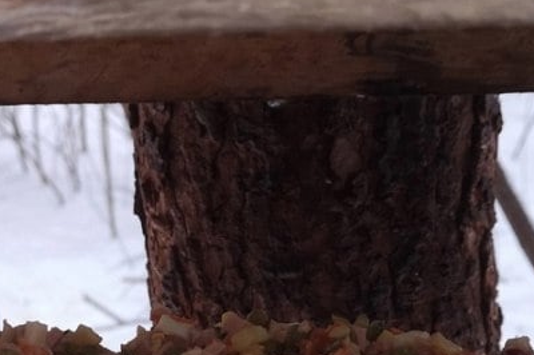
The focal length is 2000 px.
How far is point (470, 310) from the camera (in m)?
0.79
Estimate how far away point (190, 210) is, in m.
0.76
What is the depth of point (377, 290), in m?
0.76
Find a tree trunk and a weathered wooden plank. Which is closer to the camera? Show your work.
Tree trunk: at (321, 208), depth ~ 73.9 cm
Weathered wooden plank: at (291, 66), depth ~ 63.5 cm
Compare the depths: 63.5 < 73.9
Answer: weathered wooden plank
